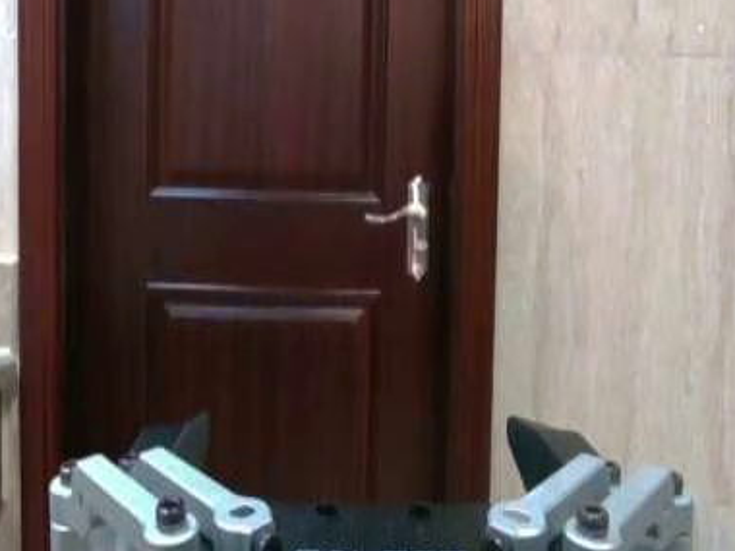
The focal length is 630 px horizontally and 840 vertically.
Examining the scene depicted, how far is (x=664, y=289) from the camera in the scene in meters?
1.14

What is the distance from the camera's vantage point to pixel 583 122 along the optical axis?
111.2cm

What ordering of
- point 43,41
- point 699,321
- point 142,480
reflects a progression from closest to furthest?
point 142,480, point 43,41, point 699,321

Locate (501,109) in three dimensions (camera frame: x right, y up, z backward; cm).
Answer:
(23.4, 21.9, -110.4)

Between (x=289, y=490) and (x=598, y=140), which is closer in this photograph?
(x=598, y=140)

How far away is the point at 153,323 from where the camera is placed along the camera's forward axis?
1.19 meters

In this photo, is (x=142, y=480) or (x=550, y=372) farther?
(x=550, y=372)

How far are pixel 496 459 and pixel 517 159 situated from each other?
1.288ft

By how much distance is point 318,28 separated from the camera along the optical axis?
1.18 m

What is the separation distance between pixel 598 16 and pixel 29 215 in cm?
102.2

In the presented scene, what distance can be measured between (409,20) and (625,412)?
65.8 centimetres

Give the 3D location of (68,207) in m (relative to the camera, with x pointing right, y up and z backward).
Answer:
(-0.544, 0.093, -1.116)

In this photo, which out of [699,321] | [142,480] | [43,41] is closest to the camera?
[142,480]

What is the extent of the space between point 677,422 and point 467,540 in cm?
114.4

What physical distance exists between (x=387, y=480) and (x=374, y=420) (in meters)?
0.09

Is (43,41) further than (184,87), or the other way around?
(184,87)

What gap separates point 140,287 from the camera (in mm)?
1182

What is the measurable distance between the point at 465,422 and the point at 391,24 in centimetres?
56.3

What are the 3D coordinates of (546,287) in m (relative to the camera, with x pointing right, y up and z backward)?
(0.312, -0.013, -1.124)

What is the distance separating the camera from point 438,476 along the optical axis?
1.18 meters

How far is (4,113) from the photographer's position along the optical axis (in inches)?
42.08

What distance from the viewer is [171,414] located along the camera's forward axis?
47.40 inches

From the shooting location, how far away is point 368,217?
119.9 centimetres
